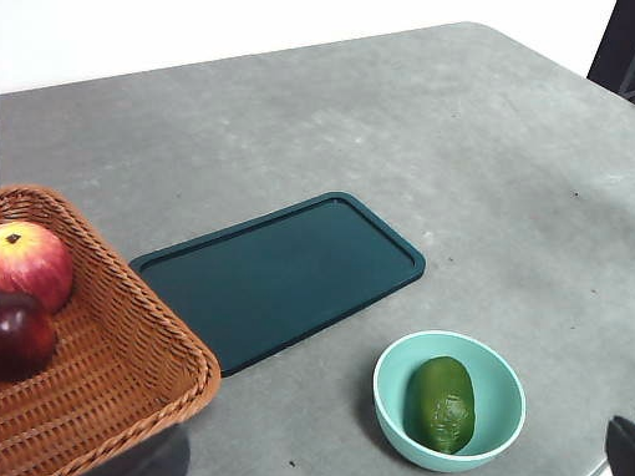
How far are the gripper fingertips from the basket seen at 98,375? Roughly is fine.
approx. 40 cm
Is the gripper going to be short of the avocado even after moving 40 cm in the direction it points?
no
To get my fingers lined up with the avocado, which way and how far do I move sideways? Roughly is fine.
3 cm right
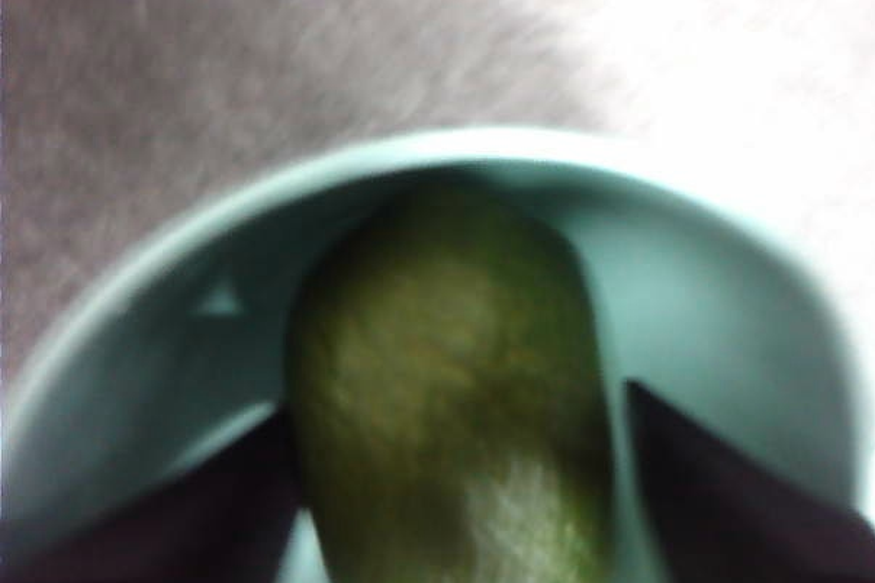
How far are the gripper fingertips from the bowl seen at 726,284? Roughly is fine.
approx. 7 cm
